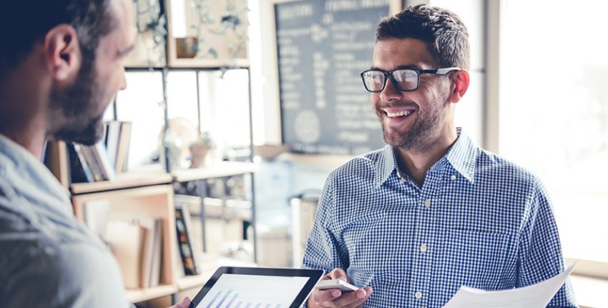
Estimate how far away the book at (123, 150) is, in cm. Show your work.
Edges: (125, 121), (120, 173)
Physical size ≈ 19.9 cm
Size in the image = sqrt((125 - 120)^2 + (173 - 121)^2) = 52 px
Focal length ≈ 620 px
Depth = focal length * physical size / size in the image = 620 * 19.9 / 52 = 237.3 cm
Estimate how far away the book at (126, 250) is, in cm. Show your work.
Edges: (132, 223), (126, 288)
Physical size ≈ 25.6 cm
Size in the image = sqrt((132 - 126)^2 + (288 - 223)^2) = 65 px
Depth = focal length * physical size / size in the image = 620 * 25.6 / 65 = 244.2 cm
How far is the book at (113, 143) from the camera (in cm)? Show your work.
Edges: (115, 120), (112, 166)
Physical size ≈ 17.2 cm
Size in the image = sqrt((115 - 112)^2 + (166 - 120)^2) = 46 px
Depth = focal length * physical size / size in the image = 620 * 17.2 / 46 = 231.8 cm
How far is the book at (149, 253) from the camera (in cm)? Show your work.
Edges: (152, 219), (151, 287)
Physical size ≈ 26.3 cm
Size in the image = sqrt((152 - 151)^2 + (287 - 219)^2) = 68 px
Depth = focal length * physical size / size in the image = 620 * 26.3 / 68 = 239.8 cm
